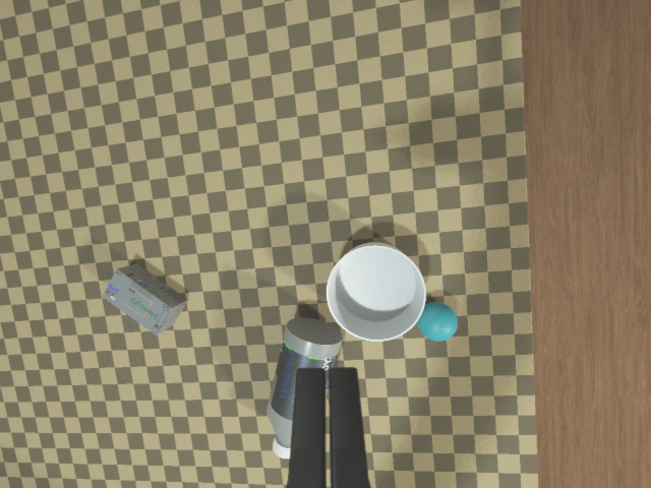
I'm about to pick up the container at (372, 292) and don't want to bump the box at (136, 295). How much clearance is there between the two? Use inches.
7.1
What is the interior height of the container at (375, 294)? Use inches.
1.7
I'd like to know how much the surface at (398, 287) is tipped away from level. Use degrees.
0
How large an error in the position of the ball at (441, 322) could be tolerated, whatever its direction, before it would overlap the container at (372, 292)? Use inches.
0.3
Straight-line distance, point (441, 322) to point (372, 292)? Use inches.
3.1
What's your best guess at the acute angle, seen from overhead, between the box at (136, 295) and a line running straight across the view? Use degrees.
34
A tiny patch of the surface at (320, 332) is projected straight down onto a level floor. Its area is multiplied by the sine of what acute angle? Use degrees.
0
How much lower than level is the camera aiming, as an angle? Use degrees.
79
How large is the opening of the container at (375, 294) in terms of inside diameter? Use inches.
3.6
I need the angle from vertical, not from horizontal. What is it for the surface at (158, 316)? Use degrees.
89
